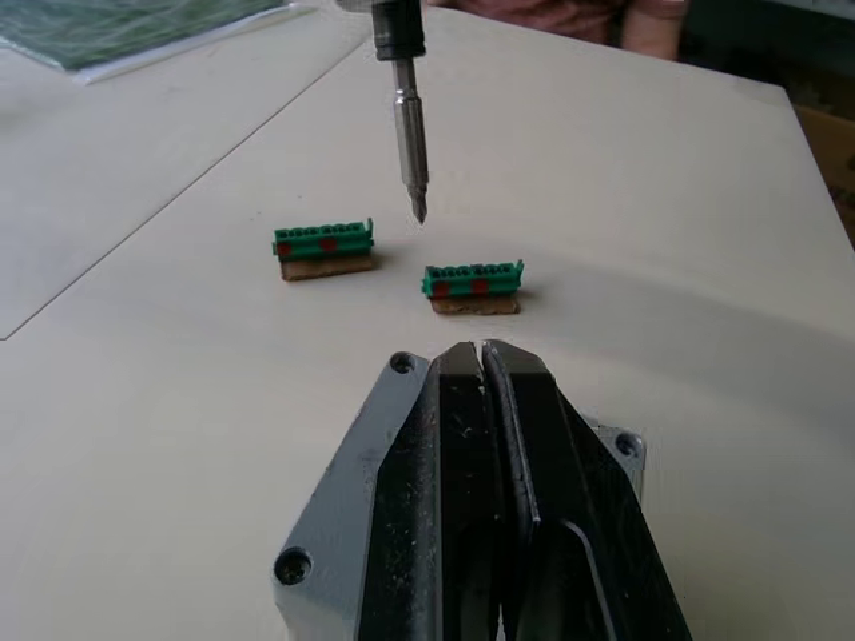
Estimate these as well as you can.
Q1. Where along the depth axis is the green connector @ (345, 239), counting from the camera, in inches?
A1. 9.7 inches

Q2. In the real world, how wide is the green connector @ (345, 239), in inches?
A2. 0.6 inches

Q3. What's the biggest dimension of the green connector @ (345, 239), in inches?
A3. 1.8 inches

